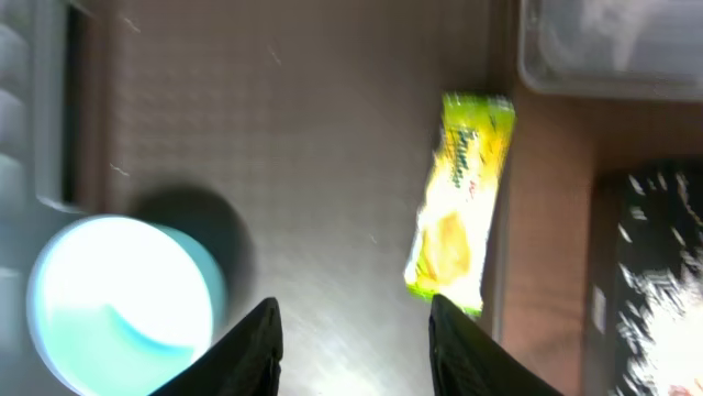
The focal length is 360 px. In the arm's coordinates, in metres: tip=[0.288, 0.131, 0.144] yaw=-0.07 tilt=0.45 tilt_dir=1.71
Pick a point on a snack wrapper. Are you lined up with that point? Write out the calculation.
Snack wrapper: pixel (455, 215)
Spot straight below the gripper: (371, 248)
Offset right in the image: about 0.053 m
Offset up in the image: about 0.024 m
Image right, in the arm's axes = (cos(yaw), sin(yaw)) = (cos(-0.07), sin(-0.07)) = (0.998, -0.070)
Image up, in the arm's axes = (-sin(yaw), cos(yaw)) = (0.070, 0.998)
Move = offset right * image right + offset up * image up = 0.053 * (0.998, -0.070) + 0.024 * (0.070, 0.998) = (0.055, 0.020) m
New position = tip + move = (0.288, 0.131) + (0.055, 0.020) = (0.343, 0.151) m
Distance to move = sqrt(0.055^2 + 0.020^2) = 0.059 m
Lined up (within 0.02 m)? 0.059 >= 0.02, so no
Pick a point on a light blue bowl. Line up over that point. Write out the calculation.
Light blue bowl: pixel (125, 295)
Spot straight below the gripper: (371, 248)
Offset right in the image: about -0.189 m
Offset up in the image: about -0.040 m
Image right, in the arm's axes = (cos(yaw), sin(yaw)) = (cos(-0.07), sin(-0.07)) = (0.998, -0.070)
Image up, in the arm's axes = (-sin(yaw), cos(yaw)) = (0.070, 0.998)
Move = offset right * image right + offset up * image up = -0.189 * (0.998, -0.070) + (-0.040) * (0.070, 0.998) = (-0.191, -0.027) m
New position = tip + move = (0.288, 0.131) + (-0.191, -0.027) = (0.097, 0.104) m
Distance to move = sqrt((-0.191)^2 + (-0.027)^2) = 0.193 m
Lined up before the move (within 0.02 m)? 0.193 >= 0.02, so no
